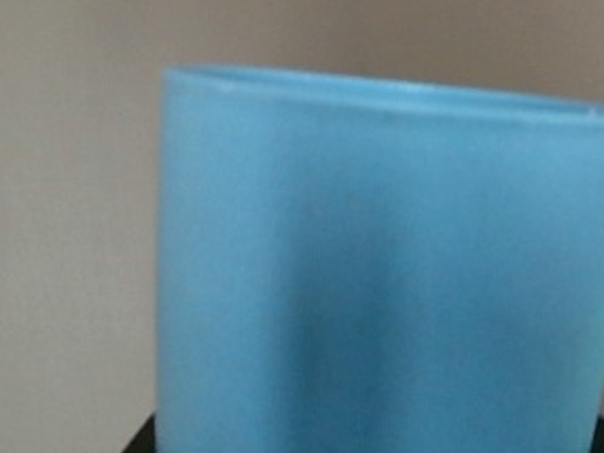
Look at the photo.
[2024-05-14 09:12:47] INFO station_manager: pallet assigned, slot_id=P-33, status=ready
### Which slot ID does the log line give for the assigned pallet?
P-33

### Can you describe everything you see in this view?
A blue, cup-like object with a thin rim fills much of the view, very close to the camera. Behind it is a plain, blurry grey-brown surface. Small dark shapes, probably parts of the gripper, show at the lower edges.

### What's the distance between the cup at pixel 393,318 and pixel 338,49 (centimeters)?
33

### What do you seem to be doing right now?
I seem to be holding or reaching for an object with my gripper.

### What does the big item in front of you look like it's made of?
It looks like smooth plastic, though the blur makes it hard to be certain.

